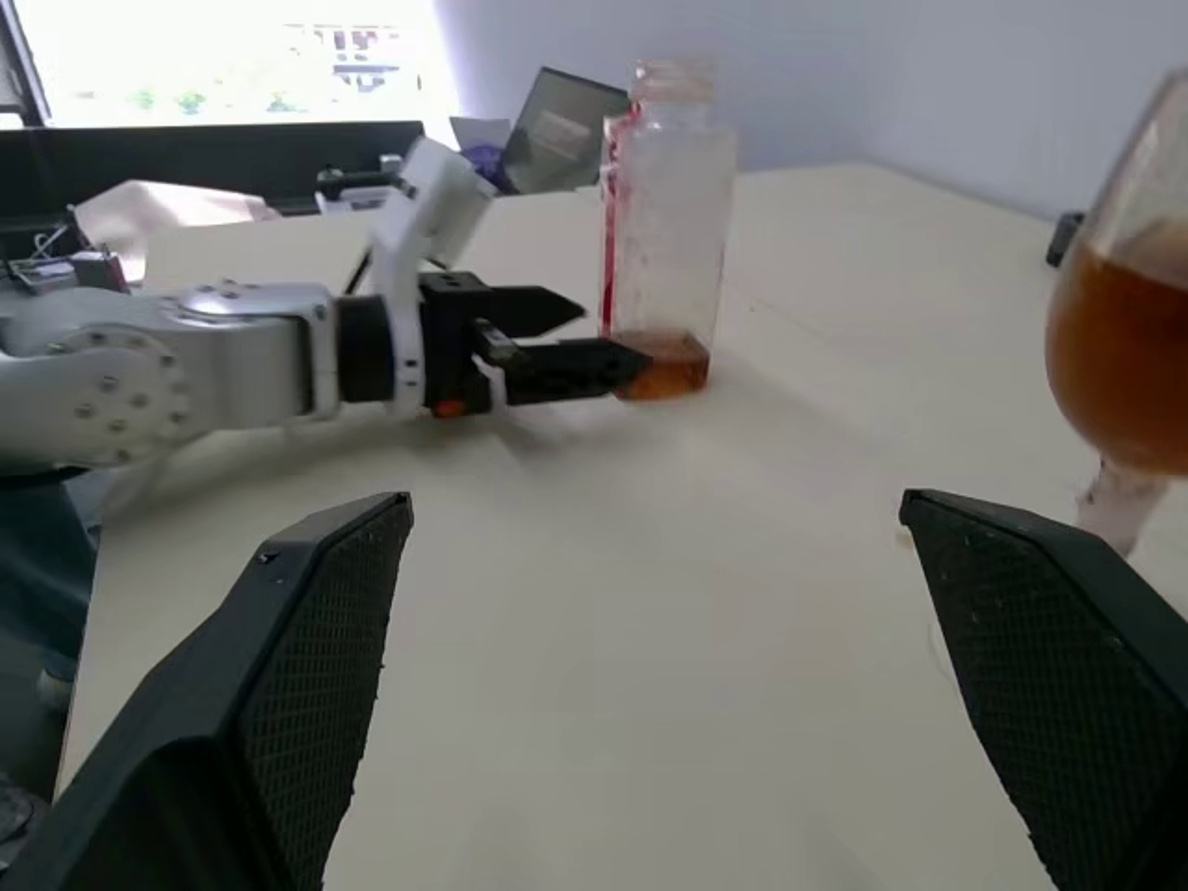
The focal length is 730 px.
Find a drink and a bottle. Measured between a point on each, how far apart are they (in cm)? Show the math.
Drink: pixel (678, 372), depth ≈ 37.2 cm
Bottle: pixel (671, 158), depth ≈ 32.9 cm
Difference across the image ≈ 9.3 cm
Depth difference = 37.2 − 32.9 = 4.3 cm
Distance = √(difference across the image² + depth difference²) = √(9.3² + 4.3²) = 10.2 cm
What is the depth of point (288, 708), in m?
0.065
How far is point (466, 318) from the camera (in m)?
0.324
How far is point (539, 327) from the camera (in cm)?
35.8
